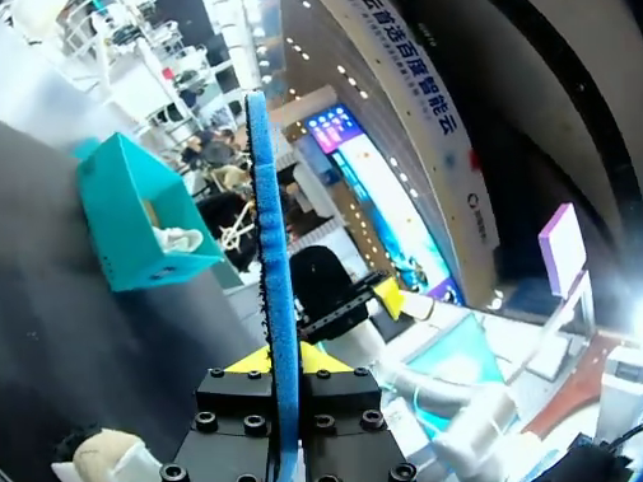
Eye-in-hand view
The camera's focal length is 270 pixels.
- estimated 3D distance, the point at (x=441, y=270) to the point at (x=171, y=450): 6.9 metres
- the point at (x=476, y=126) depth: 4.2 metres
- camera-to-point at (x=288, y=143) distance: 6.5 metres
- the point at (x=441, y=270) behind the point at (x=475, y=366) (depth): 4.9 metres
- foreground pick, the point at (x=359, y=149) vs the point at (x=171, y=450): The point at (x=171, y=450)
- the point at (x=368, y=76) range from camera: 5.6 metres
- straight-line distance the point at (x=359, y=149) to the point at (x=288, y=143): 1.8 metres
